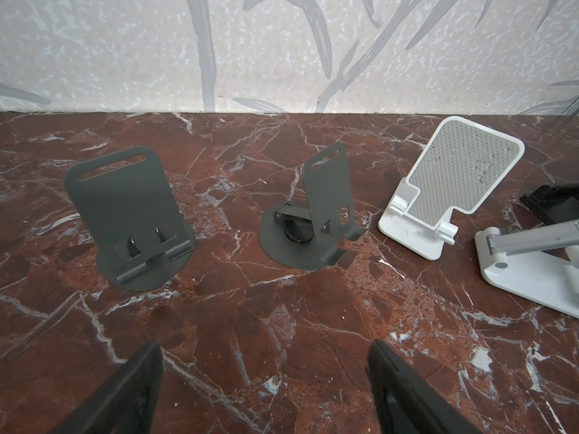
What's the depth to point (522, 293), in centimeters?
Depth: 25.5 centimeters.
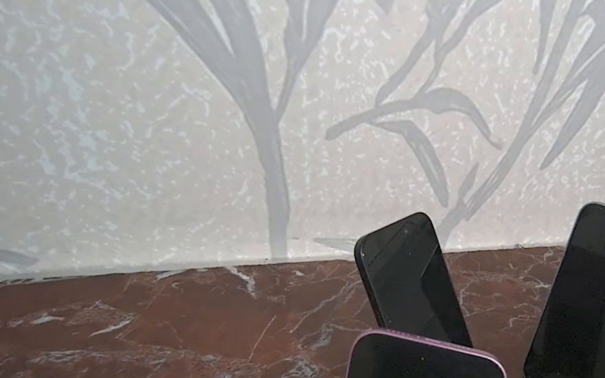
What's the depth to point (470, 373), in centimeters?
Depth: 18.0 centimeters.
